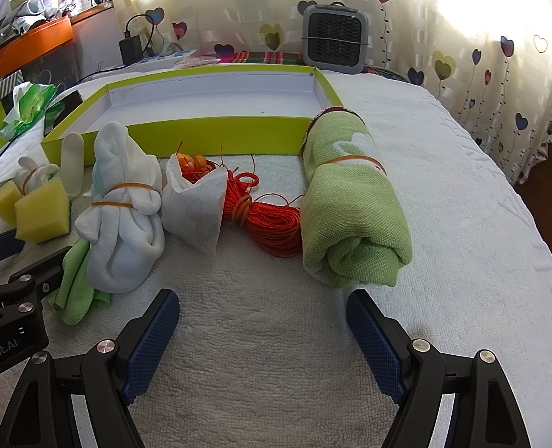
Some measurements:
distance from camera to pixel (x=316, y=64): 0.397 metres.
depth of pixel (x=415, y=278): 0.126 metres.
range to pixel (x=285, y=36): 0.470 metres.
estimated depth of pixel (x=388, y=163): 0.197 metres.
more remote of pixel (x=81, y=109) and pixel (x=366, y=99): Pixel (x=366, y=99).
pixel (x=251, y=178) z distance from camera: 0.159 metres.
